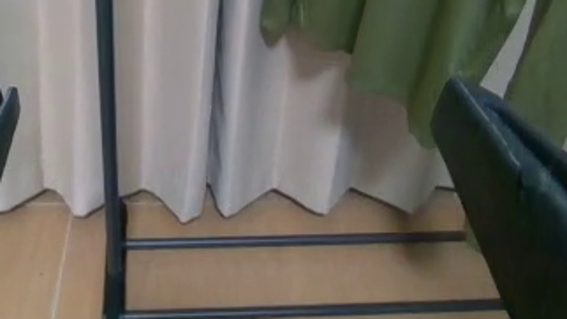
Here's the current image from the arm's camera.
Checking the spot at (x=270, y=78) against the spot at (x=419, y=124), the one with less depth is the spot at (x=419, y=124).
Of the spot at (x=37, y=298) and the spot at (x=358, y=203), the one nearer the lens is the spot at (x=37, y=298).
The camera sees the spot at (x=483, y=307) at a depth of 112.2cm.
